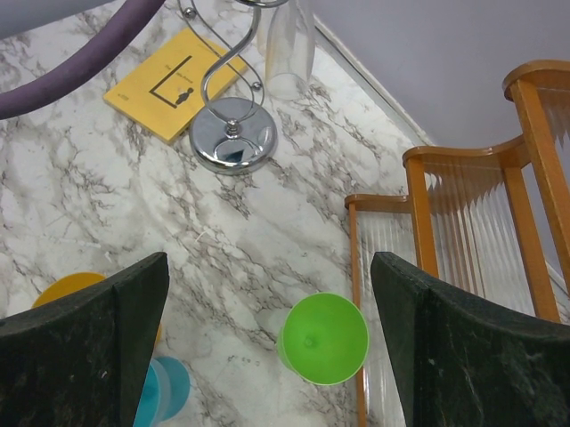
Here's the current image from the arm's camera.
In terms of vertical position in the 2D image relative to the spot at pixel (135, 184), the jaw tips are further down.
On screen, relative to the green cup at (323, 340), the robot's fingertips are higher.
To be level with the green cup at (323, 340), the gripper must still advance 4.9 centimeters.
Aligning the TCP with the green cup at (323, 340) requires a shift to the right.
